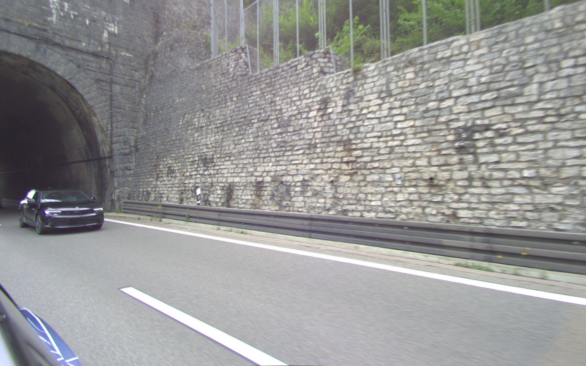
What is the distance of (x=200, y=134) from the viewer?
43.7ft

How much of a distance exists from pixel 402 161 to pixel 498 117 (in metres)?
2.02

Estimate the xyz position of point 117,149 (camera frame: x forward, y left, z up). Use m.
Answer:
(16.80, 9.43, 1.74)

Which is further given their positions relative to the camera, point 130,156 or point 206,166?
point 130,156

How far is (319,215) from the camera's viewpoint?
26.7 feet

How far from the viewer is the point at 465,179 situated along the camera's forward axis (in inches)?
249

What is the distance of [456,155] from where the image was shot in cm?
647

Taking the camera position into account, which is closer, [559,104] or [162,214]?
[559,104]

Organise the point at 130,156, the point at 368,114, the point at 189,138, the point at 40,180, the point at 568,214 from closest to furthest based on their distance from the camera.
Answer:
1. the point at 568,214
2. the point at 368,114
3. the point at 189,138
4. the point at 130,156
5. the point at 40,180

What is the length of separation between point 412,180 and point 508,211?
191 centimetres

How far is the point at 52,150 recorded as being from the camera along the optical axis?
2260 centimetres

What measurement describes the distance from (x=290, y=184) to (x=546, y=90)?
632 cm

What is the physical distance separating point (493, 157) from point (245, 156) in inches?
299

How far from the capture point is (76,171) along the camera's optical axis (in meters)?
20.4

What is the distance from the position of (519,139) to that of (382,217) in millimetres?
3078

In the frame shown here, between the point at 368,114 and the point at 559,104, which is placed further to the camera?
the point at 368,114

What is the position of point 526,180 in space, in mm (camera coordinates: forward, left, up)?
(5620, -4402, 34)

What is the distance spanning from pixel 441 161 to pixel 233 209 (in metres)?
7.04

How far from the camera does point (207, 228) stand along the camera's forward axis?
35.5ft

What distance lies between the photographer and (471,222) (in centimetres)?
607

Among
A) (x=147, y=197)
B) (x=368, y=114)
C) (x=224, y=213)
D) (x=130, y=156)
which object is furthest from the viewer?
(x=130, y=156)

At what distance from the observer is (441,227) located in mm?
5921

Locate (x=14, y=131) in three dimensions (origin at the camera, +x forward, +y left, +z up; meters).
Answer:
(26.09, 23.51, 4.18)
